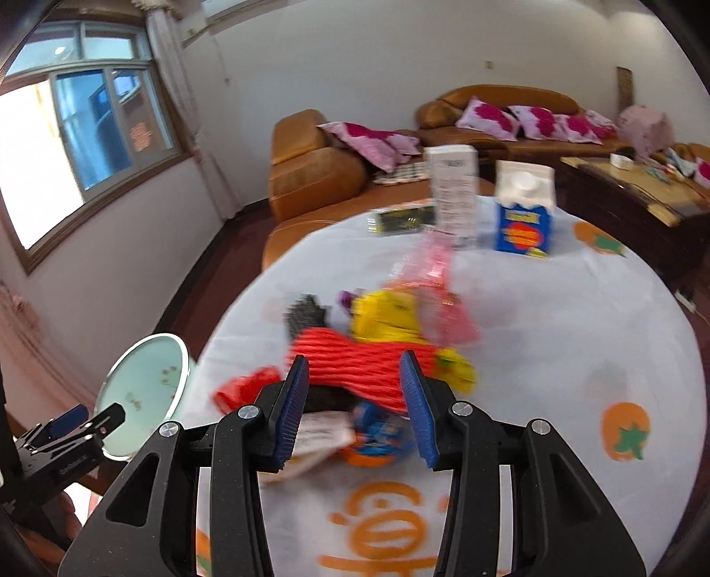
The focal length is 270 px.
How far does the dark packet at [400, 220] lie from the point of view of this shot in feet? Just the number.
1.3
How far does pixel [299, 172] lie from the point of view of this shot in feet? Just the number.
3.8
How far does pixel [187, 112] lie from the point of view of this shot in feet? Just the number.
5.6
